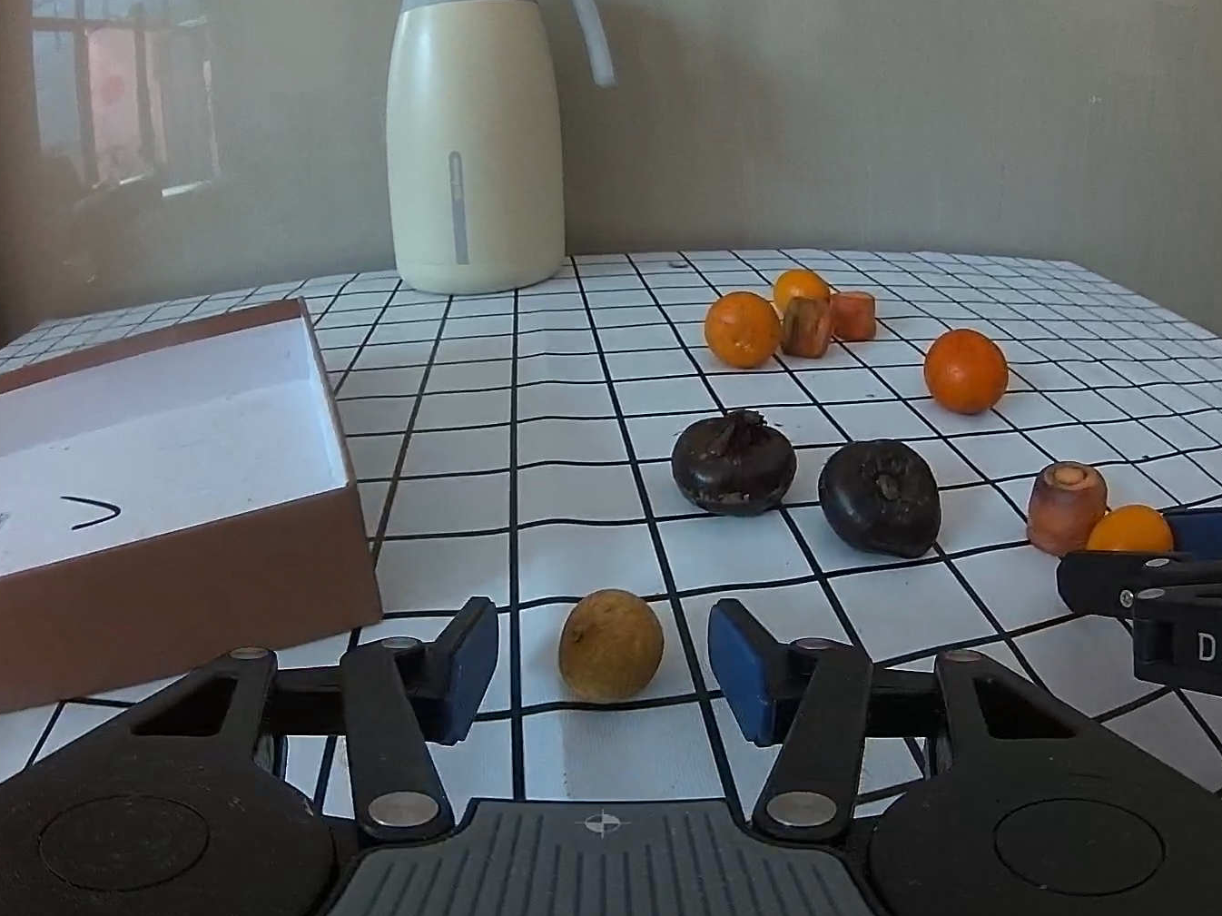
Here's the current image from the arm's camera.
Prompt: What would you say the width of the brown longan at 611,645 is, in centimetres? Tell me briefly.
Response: The width of the brown longan at 611,645 is 2.6 cm.

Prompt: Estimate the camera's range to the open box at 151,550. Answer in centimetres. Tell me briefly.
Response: From the lens, the open box at 151,550 is about 14.7 cm away.

